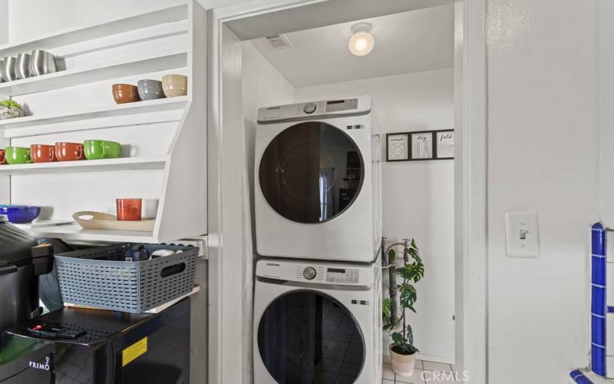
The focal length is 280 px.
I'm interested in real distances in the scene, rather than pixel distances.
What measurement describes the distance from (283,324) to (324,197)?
0.73 metres

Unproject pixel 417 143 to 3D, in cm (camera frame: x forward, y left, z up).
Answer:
(230, -91, 40)

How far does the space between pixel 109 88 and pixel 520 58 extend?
1621mm

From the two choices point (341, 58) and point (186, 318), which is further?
point (341, 58)

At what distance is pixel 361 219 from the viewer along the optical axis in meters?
1.44

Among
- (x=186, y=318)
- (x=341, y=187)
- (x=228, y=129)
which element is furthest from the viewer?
(x=341, y=187)

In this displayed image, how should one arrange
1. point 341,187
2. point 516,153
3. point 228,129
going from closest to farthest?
point 516,153 → point 228,129 → point 341,187

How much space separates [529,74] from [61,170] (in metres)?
1.88

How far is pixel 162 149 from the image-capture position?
117 centimetres

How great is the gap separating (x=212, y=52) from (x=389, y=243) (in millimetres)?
1921

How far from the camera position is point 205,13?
111 centimetres

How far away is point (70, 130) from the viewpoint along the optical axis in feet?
4.30

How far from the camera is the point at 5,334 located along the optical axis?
0.76m

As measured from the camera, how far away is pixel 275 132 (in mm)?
1605

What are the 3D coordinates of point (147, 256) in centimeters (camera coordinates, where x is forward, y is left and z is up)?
(105, 60, -24)

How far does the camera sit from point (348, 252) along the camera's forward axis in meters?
1.46

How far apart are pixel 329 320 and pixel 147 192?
1.09 m

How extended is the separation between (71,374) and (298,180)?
3.78 feet

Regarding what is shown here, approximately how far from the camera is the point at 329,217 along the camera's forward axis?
1496 mm

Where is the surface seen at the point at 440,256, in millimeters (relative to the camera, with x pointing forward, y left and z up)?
(2262, -1086, -523)

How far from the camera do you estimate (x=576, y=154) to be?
77cm

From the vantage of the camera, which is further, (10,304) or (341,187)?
(341,187)

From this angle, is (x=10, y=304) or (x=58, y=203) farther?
(x=58, y=203)
